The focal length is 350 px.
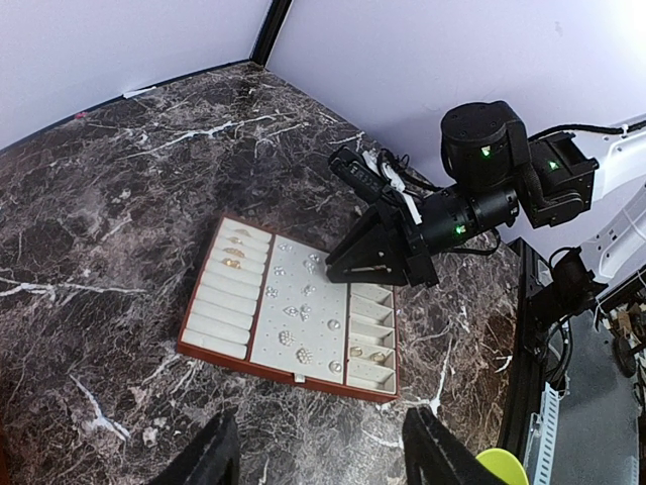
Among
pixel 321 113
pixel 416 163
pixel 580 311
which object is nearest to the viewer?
pixel 580 311

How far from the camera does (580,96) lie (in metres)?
0.467

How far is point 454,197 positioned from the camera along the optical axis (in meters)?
0.308

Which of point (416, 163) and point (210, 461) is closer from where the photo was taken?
point (210, 461)

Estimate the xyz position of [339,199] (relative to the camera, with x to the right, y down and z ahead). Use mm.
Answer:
(36, -64, 493)

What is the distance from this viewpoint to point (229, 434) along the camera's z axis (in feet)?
0.274

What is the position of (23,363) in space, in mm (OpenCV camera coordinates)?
(-242, 99, 206)

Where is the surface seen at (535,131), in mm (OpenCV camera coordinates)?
(425, -216, 550)

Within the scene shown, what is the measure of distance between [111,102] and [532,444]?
797 mm

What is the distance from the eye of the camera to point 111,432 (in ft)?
0.694

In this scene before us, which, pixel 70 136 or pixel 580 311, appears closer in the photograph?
pixel 70 136

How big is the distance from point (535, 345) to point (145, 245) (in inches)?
22.44

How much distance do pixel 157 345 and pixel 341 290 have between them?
0.193 m

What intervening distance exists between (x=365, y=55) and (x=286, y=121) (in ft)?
0.811

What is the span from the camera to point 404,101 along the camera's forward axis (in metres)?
0.654

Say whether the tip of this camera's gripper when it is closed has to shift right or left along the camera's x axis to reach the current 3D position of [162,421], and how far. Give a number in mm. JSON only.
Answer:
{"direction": "left", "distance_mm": 125}

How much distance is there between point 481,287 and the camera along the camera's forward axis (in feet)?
1.664

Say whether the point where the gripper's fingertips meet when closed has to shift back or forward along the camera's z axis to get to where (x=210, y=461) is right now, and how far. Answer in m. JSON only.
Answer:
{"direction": "back", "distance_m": 0.026}

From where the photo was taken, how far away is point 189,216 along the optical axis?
14.57 inches

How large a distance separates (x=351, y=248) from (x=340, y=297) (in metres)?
0.056

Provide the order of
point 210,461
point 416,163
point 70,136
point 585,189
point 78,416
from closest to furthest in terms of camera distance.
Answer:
point 210,461
point 78,416
point 585,189
point 70,136
point 416,163

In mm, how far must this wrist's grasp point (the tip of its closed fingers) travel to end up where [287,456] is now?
209

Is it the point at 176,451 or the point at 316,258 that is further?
the point at 316,258

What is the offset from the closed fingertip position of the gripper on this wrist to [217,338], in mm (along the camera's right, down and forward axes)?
(-85, 26, 187)

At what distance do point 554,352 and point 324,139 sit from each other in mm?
553

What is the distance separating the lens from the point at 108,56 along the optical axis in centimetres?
39.7

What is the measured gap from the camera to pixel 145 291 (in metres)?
0.298
